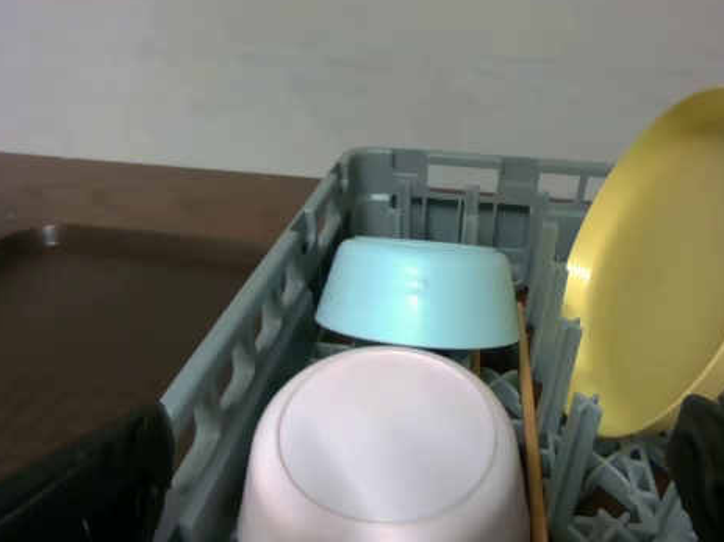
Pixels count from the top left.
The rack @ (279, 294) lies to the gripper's left.
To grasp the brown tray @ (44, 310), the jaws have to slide left.
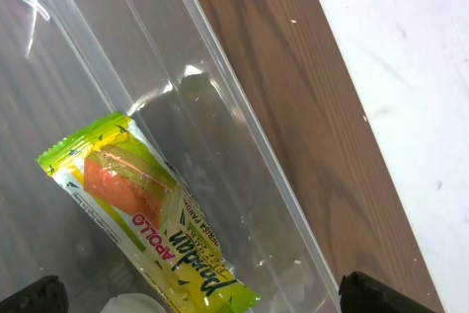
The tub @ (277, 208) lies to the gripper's right.
